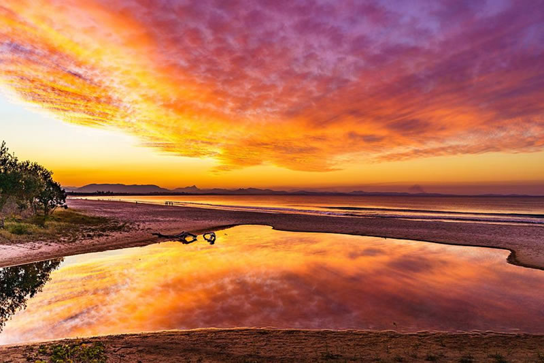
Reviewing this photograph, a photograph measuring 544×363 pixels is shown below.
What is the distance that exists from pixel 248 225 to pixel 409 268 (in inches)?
1288

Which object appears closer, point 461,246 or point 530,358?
point 530,358

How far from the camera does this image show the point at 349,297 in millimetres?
14977

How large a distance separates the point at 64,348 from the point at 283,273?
43.2 ft

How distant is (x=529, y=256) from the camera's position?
81.2ft

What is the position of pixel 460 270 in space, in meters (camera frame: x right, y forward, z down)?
(14.25, 20.47, 6.75)

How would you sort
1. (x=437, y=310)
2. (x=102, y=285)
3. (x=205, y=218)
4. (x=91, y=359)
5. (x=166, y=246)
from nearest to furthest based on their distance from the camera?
(x=91, y=359), (x=437, y=310), (x=102, y=285), (x=166, y=246), (x=205, y=218)

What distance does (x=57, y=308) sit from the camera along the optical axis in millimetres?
12805

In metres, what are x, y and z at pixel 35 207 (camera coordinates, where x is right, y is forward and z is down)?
(-38.19, 43.66, 4.18)

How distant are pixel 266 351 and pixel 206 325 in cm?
374

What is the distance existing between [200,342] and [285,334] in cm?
319

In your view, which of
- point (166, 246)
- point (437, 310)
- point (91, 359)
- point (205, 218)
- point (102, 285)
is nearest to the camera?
point (91, 359)

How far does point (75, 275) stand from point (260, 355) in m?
15.9

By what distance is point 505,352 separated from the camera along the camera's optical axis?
28.3ft

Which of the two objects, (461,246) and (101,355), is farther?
(461,246)

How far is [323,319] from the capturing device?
1213cm

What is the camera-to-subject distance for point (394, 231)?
41188mm

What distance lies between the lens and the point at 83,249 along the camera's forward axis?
25.3 metres

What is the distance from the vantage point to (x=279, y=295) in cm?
1506

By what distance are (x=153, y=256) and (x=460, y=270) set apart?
25.0 meters

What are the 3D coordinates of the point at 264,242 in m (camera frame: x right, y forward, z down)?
(-0.85, 32.00, 7.17)

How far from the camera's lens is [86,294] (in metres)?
14.7
